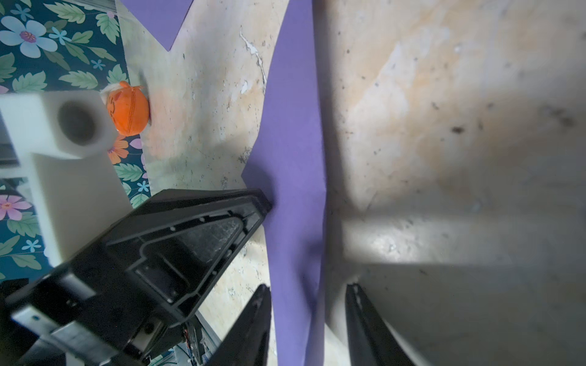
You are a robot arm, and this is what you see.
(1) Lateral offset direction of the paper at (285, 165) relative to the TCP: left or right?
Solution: left
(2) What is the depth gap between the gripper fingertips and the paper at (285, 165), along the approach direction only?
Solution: about 4.7cm
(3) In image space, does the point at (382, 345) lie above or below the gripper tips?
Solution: below
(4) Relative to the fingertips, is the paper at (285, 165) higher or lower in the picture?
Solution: higher
